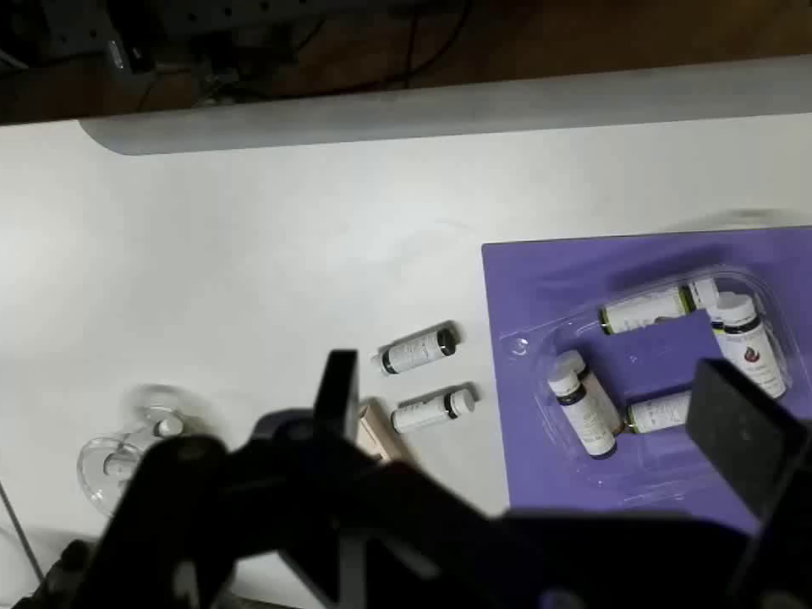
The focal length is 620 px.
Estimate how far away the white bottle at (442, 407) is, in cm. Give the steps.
Physical size ~ 8.3 cm
Edge pixels: (391, 424), (473, 398)
Apparent size = sqrt((473 - 391)**2 + (424 - 398)**2) = 86 px
Depth = focal length * physical size / apparent size = 620 * 8.3 / 86 = 59.8 cm
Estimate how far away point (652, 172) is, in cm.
44.8
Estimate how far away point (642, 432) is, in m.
0.508
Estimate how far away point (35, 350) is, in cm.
70.9
